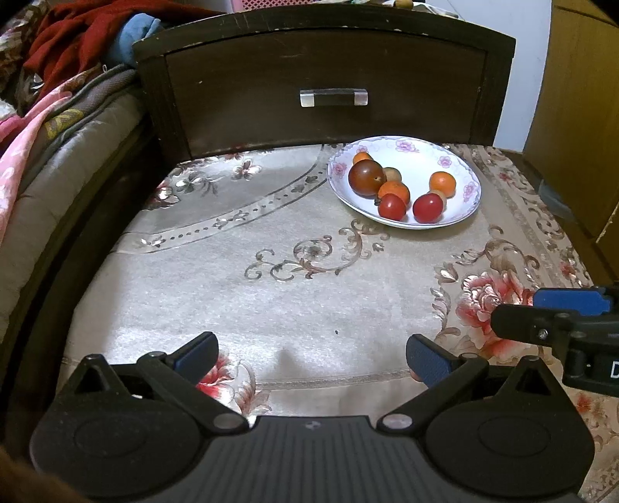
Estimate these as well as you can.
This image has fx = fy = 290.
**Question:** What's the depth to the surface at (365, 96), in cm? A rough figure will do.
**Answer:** It's roughly 32 cm from the lens.

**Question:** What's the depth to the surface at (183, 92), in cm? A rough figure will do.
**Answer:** It's roughly 32 cm from the lens.

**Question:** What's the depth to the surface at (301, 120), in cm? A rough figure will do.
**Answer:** It's roughly 37 cm from the lens.

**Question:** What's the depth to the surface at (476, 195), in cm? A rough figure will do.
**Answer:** It's roughly 27 cm from the lens.

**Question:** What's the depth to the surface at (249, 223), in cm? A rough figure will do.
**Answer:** It's roughly 31 cm from the lens.

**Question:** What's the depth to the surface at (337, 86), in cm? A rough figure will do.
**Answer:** It's roughly 33 cm from the lens.

